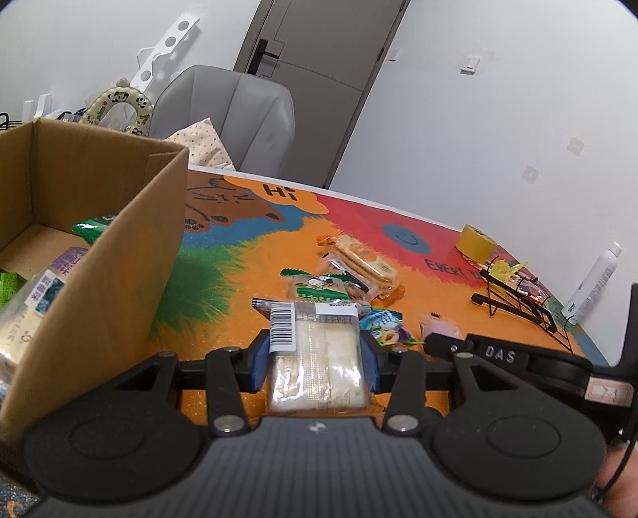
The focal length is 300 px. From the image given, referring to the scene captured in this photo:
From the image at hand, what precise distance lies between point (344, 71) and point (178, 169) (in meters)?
1.868

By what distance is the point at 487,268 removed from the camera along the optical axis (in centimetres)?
50.1

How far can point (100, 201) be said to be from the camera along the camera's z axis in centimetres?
18.0

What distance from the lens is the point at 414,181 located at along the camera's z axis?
1.289 meters

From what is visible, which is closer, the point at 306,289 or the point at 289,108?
the point at 306,289

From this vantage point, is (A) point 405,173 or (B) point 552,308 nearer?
(B) point 552,308

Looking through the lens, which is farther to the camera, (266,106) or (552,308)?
(266,106)

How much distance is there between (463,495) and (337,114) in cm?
202.0

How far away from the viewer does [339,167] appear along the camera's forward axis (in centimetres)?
195.1

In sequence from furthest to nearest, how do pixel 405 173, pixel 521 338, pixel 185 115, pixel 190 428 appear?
pixel 405 173 → pixel 185 115 → pixel 521 338 → pixel 190 428

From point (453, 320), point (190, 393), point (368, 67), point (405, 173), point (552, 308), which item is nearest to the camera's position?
point (190, 393)

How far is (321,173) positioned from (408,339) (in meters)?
1.919

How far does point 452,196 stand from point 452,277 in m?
0.792

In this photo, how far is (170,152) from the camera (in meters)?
0.175

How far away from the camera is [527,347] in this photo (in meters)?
0.122

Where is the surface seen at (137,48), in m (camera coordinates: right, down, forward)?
(-1.001, -1.220, 1.093)

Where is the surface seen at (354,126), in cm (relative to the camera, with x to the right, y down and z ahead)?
(25.3, -94.1, 183.8)

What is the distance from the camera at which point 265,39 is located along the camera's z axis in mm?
1336

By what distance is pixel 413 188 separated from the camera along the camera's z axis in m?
1.290

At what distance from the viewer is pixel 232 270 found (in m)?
0.253

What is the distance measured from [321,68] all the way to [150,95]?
1.031m

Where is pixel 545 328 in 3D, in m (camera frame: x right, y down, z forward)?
(0.412, 0.111, 0.411)

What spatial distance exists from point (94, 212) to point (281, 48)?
173.4cm
